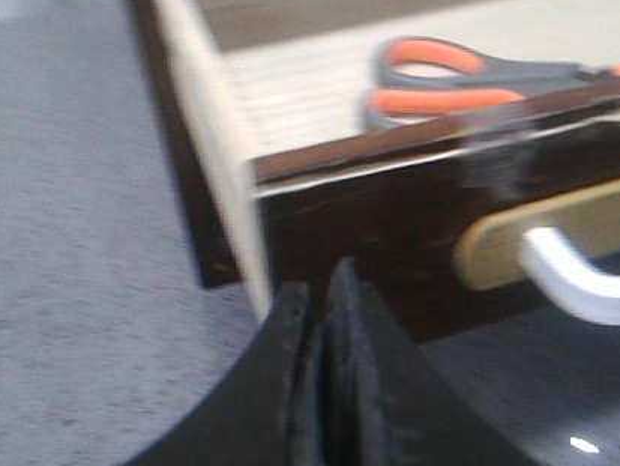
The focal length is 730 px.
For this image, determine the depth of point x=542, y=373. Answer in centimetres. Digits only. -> 35.2
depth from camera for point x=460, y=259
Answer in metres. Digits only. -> 0.210
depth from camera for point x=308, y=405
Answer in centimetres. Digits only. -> 8.5
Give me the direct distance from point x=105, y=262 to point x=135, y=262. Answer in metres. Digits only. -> 0.018
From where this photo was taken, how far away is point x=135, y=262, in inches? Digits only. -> 17.1
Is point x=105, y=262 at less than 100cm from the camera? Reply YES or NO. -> YES.
